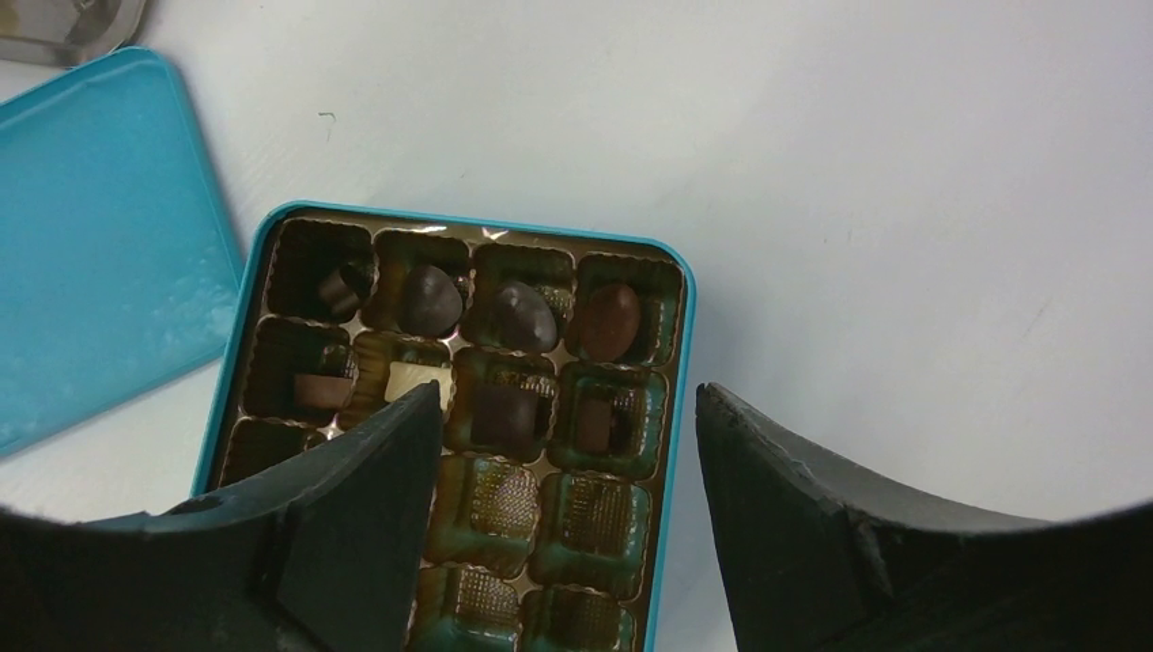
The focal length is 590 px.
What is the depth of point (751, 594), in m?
0.103
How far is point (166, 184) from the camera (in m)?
0.314
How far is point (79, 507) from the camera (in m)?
0.292
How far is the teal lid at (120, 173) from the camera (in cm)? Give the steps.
Physical span ≈ 19.6 cm
Edges: (120, 50), (120, 402)
Span in pixels = 402 - 50 = 352 px
Distance = focal length * physical span / span in pixels = 590 * 19.6 / 352 = 32.9 cm
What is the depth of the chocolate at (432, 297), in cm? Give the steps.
Physical span ≈ 2.9 cm
Edges: (426, 335), (438, 268)
Span in pixels = sqrt((438 - 426)^2 + (335 - 268)^2) = 68 px
Distance = focal length * physical span / span in pixels = 590 * 2.9 / 68 = 25.2 cm
